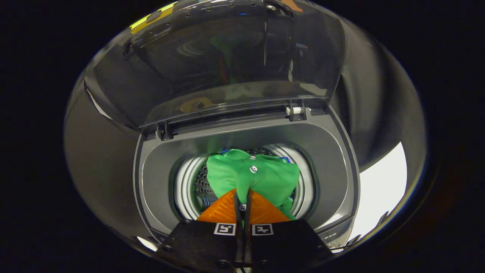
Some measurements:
1. What distance is there between the point at [147, 171] and the grey plastic collar @ [159, 167]? Tell me briefly.
approx 1.1 inches
2. Need depth of the grey plastic collar @ [159, 167] from the camera. Tell me briefly.
Somewhere near 7.4 inches.
3. what is distance of the dark grey top-loading washing machine @ [333, 167] to the camera
Tell me briefly.
Depth: 5.8 inches.
